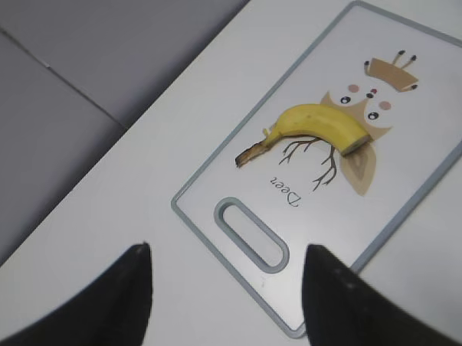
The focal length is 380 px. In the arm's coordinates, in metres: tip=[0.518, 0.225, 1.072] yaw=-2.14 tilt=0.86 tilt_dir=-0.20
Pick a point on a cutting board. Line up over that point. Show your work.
Cutting board: pixel (401, 99)
Spot straight below the gripper: (340, 323)
Gap right in the picture ≈ 0.096 m
Gap up in the picture ≈ 0.237 m
Picture right, in the arm's axes = (cos(yaw), sin(yaw)) = (cos(-2.14), sin(-2.14)) = (-0.539, -0.842)
Picture up, in the arm's axes = (-sin(yaw), cos(yaw)) = (0.842, -0.539)
Move = gap right × picture right + gap up × picture up = 0.096 × (-0.539, -0.842) + 0.237 × (0.842, -0.539) = (0.148, -0.209) m
Target = tip + move = (0.518, 0.225) + (0.148, -0.209) = (0.666, 0.016) m
Distance to move = √(0.148² + (-0.209)²) = 0.256 m
Lined up already (within 0.02 m)? 0.256 ≥ 0.02, so no
